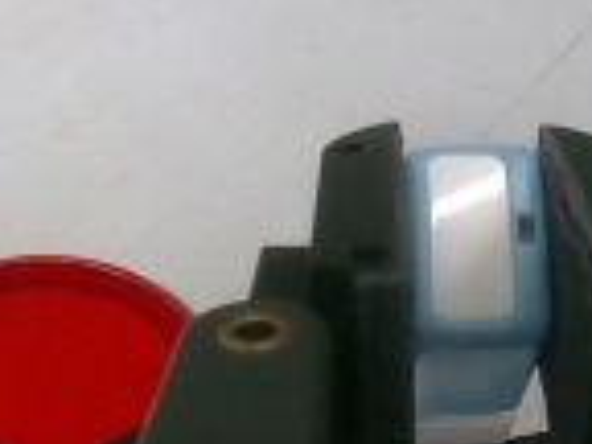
which one is more distant the point at [252, 433] or the point at [133, 343] point at [133, 343]
For the round red dish near [6, 359] and the small light-blue block near [474, 277], which is farther from the camera? round red dish
distance camera the point at [92, 240]
[cm] Roughly is fine. Just the number. 23
The point at [330, 240] vs the point at [26, 51]: is the first one nearer the camera? Return a boolean. true
I want to know how far the point at [224, 318] is from the camera. [cm] Roughly is fine. Just the number. 8
Work out how far the point at [314, 318] is from the camera's viewpoint. [cm] Roughly is fine. Just the number. 8
